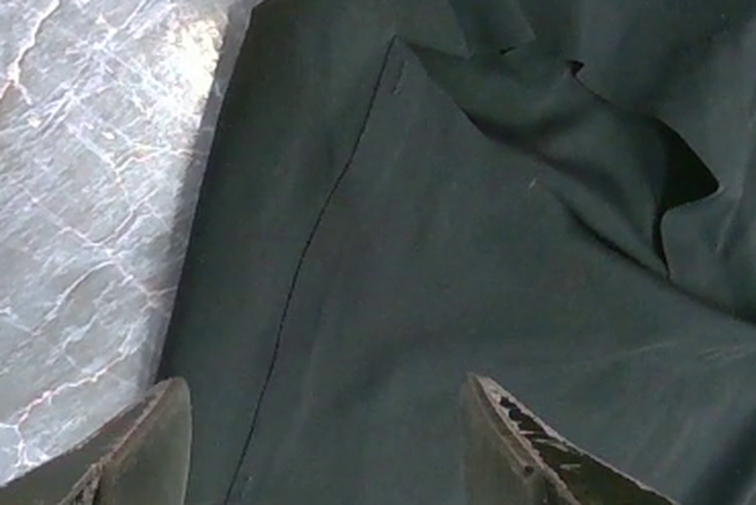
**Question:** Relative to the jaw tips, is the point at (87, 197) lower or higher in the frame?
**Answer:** Higher.

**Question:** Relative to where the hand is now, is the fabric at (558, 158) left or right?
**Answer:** Right.

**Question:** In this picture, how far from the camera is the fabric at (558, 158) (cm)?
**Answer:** 22.2 centimeters.

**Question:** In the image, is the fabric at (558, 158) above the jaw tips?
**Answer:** Yes.

